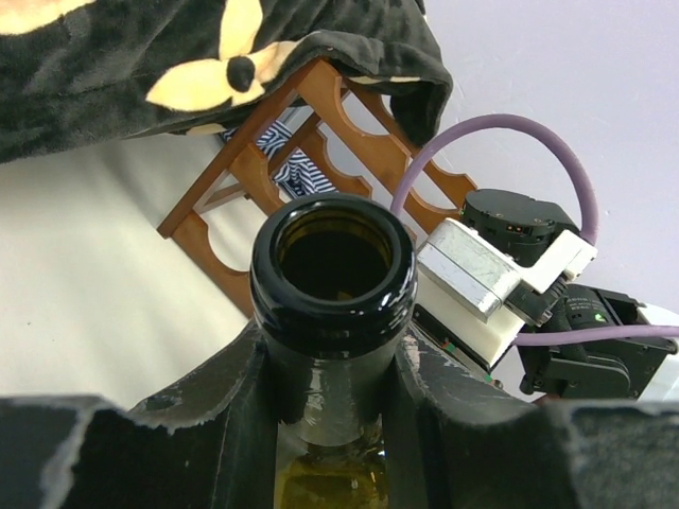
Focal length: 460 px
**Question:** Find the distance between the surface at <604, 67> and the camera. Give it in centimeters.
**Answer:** Depth: 68.2cm.

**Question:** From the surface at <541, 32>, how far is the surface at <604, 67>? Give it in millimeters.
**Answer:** Somewhere around 111mm.

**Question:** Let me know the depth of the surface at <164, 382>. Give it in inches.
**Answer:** Maybe 15.8in.

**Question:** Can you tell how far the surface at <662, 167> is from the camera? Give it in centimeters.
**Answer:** Around 65.7cm.

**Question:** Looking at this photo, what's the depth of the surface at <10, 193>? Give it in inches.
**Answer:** 16.1in, roughly.

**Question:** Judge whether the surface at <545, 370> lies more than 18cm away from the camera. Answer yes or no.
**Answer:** yes

